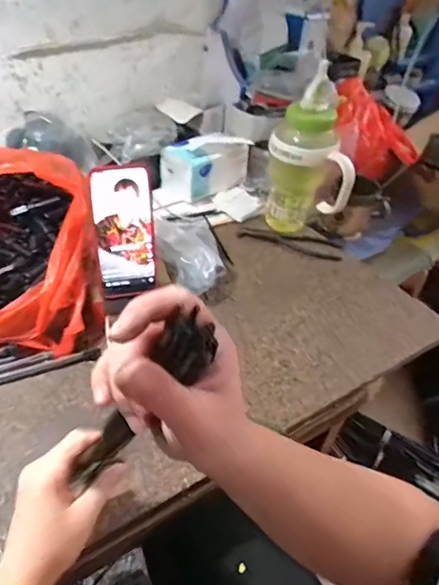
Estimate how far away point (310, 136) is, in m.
0.682
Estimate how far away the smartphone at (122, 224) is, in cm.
57.7
